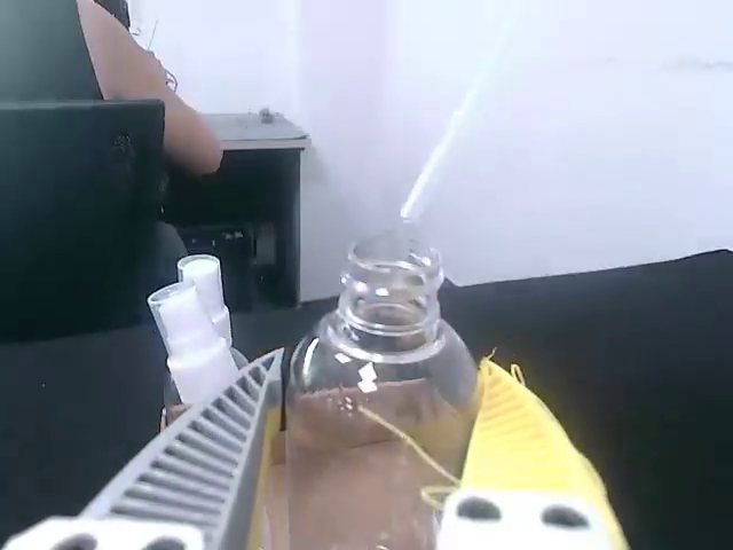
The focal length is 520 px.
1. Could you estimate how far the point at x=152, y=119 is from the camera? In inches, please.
23.7
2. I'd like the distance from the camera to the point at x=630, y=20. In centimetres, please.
78.0
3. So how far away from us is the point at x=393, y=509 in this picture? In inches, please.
4.3
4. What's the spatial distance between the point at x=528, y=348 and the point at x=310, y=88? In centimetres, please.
174.3
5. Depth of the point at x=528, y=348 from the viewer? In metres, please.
0.481
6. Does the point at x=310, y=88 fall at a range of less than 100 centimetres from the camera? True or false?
false
